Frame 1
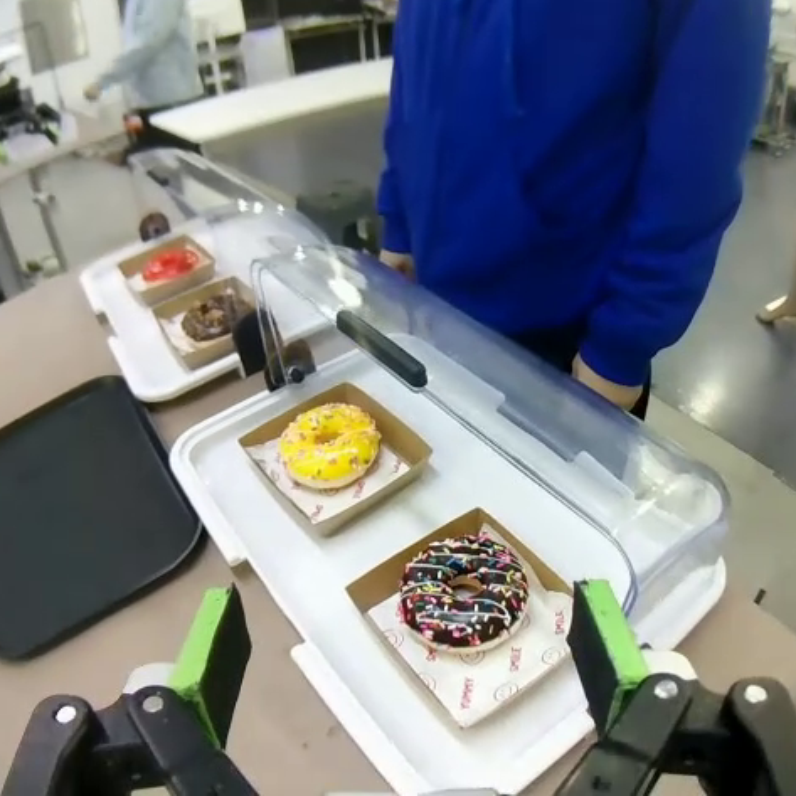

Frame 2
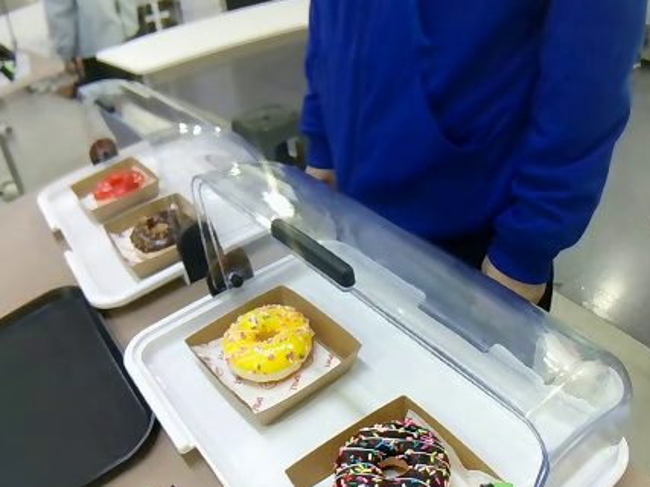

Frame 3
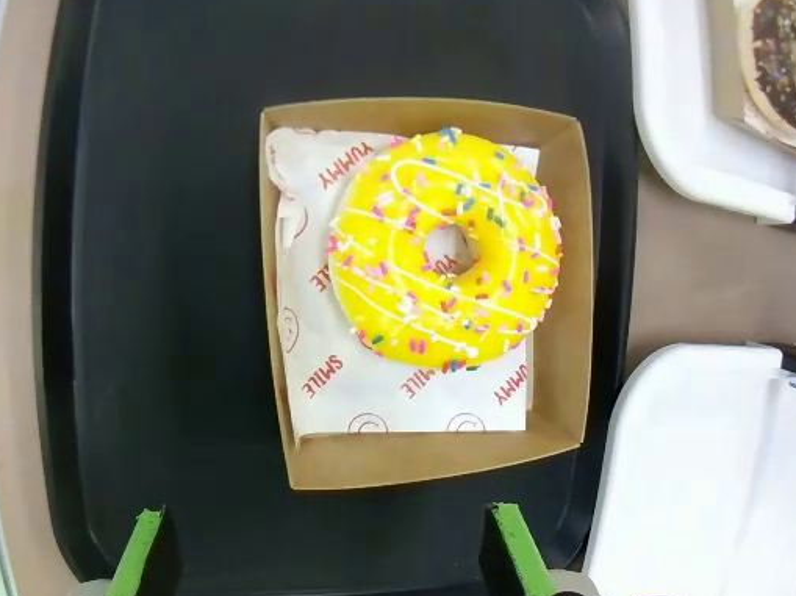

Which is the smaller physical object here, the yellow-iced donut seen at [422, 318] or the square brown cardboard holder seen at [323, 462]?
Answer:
The yellow-iced donut.
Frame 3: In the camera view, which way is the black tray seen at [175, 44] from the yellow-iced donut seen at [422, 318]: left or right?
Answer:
Left.
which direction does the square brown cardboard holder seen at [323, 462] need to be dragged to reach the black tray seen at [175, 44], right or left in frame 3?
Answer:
Left.
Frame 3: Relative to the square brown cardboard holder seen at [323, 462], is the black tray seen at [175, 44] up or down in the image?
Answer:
Up.
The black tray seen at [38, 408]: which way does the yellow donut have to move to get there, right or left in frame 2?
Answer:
Left.
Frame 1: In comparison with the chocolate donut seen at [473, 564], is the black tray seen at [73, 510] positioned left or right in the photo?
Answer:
Left.
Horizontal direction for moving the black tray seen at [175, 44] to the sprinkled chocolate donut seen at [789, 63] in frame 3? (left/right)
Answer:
Right.
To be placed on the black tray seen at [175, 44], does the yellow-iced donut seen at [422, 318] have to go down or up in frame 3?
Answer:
Up.
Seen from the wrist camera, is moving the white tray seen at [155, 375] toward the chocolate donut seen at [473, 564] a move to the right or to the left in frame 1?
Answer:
Right.
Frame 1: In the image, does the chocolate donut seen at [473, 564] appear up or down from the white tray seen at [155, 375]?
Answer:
Down.
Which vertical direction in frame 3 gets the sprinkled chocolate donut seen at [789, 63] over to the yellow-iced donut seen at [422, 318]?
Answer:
Down.
